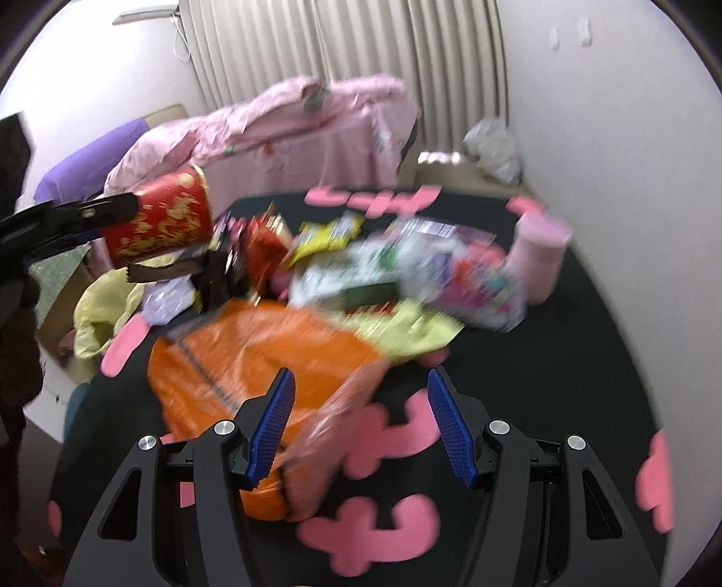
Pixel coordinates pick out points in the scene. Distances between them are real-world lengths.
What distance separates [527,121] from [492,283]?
1720mm

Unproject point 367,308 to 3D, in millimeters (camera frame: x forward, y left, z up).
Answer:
(203, -5, -4)

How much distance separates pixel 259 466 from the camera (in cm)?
6.6

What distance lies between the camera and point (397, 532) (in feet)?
0.369

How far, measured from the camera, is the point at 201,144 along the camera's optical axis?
591 mm

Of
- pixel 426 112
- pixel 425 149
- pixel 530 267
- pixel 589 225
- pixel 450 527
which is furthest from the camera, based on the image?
pixel 425 149

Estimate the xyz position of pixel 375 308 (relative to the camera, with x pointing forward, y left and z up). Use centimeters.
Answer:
(20.2, -1.0, -0.4)

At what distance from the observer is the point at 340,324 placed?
0.577ft

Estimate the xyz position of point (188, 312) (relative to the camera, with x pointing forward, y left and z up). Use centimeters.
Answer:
(25.0, 17.9, -0.9)

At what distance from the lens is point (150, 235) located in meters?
0.143

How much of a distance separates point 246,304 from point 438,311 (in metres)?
0.144

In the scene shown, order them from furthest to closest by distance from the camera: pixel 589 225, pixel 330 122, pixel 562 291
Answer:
pixel 589 225, pixel 330 122, pixel 562 291

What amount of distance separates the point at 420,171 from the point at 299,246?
184.3cm

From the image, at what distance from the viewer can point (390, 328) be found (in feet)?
0.597

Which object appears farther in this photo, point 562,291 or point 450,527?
point 562,291

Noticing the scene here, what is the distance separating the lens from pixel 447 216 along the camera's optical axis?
0.344 metres

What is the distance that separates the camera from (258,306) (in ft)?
0.628

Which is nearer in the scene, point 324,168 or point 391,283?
point 391,283

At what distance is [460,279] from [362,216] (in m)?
0.201

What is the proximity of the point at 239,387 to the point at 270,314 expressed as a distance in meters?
0.058

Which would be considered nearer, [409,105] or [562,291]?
[562,291]

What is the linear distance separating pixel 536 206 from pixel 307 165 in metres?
0.454

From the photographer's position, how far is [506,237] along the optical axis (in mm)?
302
